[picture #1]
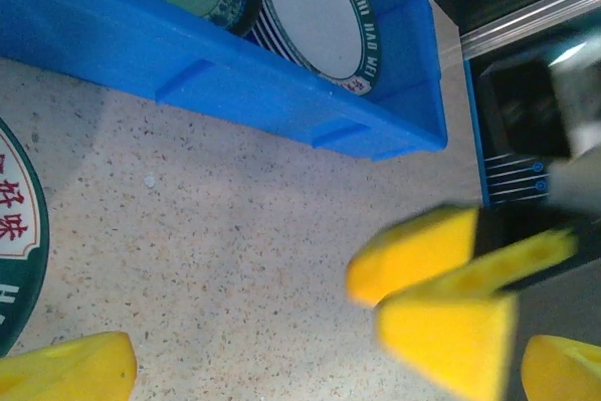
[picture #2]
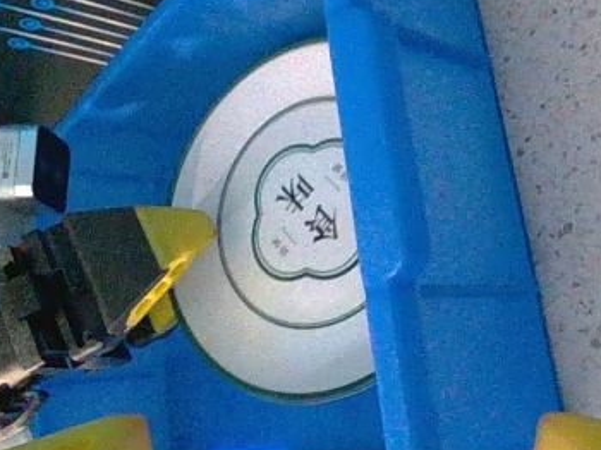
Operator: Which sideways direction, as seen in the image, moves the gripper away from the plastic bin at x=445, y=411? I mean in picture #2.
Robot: left
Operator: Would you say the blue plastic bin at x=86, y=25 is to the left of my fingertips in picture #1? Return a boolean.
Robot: true
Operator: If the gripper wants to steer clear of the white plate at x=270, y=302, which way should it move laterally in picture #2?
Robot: right
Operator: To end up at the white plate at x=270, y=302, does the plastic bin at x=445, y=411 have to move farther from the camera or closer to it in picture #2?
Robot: farther
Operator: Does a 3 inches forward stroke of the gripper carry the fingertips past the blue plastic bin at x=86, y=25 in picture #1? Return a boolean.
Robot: false
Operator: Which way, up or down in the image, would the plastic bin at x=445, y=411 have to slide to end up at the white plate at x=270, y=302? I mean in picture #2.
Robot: up
